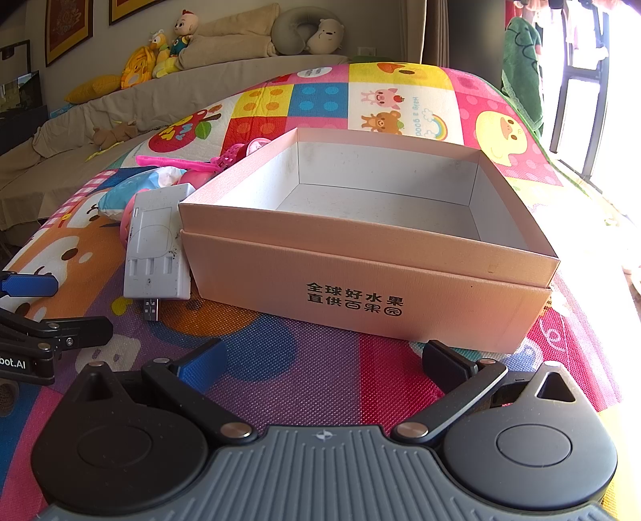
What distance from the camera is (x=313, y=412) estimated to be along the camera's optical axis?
12.7 cm

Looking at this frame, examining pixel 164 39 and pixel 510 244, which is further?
pixel 164 39

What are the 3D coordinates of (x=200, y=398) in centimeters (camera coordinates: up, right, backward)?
(-3.3, -3.2, -6.6)

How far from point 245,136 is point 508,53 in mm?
1317

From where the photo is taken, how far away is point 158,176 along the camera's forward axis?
0.260 meters

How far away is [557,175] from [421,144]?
36.7 centimetres

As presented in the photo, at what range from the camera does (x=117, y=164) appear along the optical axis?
0.421 m

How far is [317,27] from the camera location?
0.976 meters

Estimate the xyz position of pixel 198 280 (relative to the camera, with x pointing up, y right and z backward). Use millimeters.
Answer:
(-6, -77, -172)

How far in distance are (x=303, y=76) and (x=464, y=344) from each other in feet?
1.806

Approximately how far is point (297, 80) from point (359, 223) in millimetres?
497

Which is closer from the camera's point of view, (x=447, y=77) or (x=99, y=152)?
(x=447, y=77)

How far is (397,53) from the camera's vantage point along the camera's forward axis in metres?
1.022

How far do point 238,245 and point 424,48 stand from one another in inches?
32.89

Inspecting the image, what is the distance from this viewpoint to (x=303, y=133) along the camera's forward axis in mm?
289

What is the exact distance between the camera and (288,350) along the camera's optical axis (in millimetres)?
155

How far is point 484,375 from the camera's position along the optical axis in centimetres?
7.8

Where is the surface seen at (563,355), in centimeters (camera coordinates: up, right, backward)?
(-5.4, 15.2, -14.0)

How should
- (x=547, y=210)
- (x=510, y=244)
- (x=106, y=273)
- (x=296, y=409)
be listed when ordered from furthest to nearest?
(x=547, y=210) → (x=106, y=273) → (x=510, y=244) → (x=296, y=409)

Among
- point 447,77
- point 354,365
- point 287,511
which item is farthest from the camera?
point 447,77

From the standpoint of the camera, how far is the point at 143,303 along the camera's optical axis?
0.586 feet

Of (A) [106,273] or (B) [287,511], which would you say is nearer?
(B) [287,511]

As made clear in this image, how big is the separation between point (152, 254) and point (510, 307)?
8.15 inches
